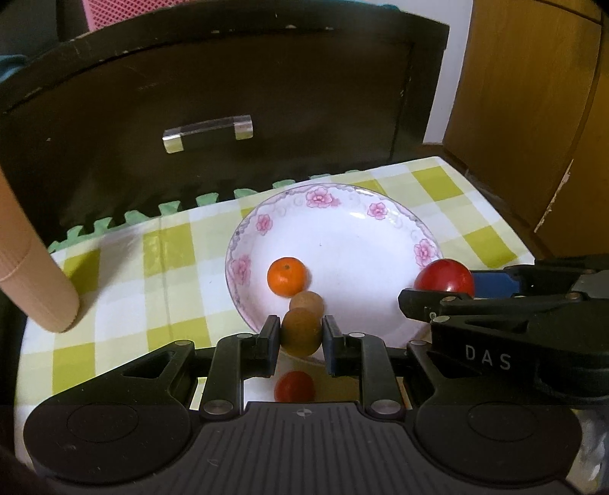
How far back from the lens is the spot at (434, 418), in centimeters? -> 5.3 centimeters
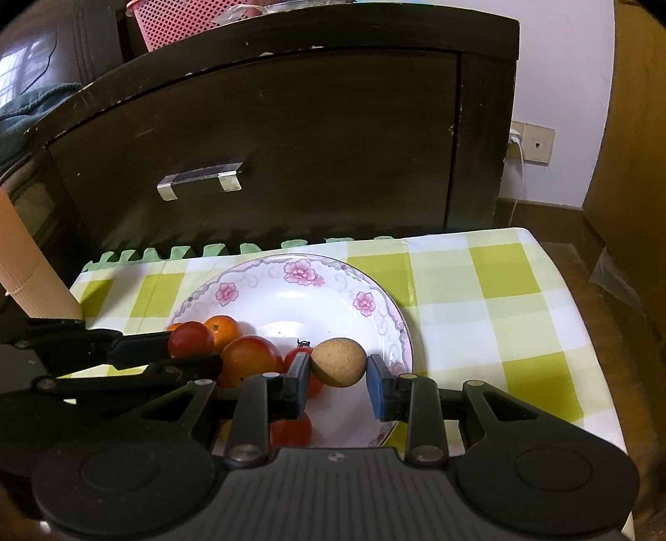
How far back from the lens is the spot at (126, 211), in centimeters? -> 30.1 centimeters
